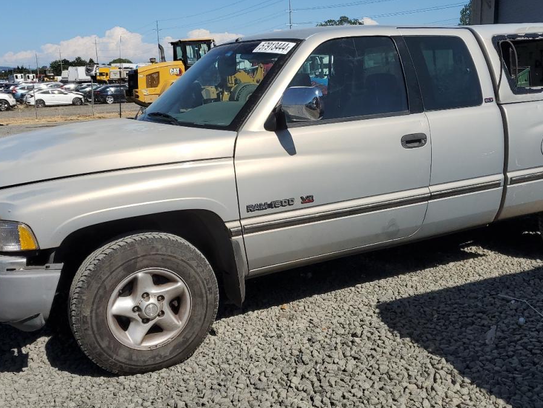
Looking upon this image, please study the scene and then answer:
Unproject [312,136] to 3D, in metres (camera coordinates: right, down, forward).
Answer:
(0.26, -0.42, 3.71)

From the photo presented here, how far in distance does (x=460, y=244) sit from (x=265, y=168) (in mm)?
2707

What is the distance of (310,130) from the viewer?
3725 mm

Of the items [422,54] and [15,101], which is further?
[15,101]

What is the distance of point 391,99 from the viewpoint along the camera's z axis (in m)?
4.07

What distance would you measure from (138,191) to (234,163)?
0.59 meters

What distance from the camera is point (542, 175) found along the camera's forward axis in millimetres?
4606

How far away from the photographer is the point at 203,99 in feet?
13.8

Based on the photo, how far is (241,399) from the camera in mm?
3140

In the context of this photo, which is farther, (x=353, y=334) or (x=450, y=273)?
(x=450, y=273)

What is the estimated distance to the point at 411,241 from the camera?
433 cm

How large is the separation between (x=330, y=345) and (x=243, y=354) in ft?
1.76

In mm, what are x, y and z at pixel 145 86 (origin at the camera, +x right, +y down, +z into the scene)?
(-4230, -3932, 20152)

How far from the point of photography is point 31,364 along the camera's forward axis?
3.62 metres

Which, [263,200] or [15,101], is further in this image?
[15,101]

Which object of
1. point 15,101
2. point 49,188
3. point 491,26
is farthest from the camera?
point 15,101

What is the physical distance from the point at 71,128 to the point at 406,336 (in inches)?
106

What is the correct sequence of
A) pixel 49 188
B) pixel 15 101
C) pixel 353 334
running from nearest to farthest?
pixel 49 188, pixel 353 334, pixel 15 101

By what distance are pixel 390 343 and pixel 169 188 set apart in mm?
1634

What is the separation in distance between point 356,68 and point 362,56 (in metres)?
0.11

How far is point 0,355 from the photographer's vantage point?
147 inches

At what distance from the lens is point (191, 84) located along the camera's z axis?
14.5ft

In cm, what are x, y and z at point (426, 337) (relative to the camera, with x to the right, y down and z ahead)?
(96, 83, 370)
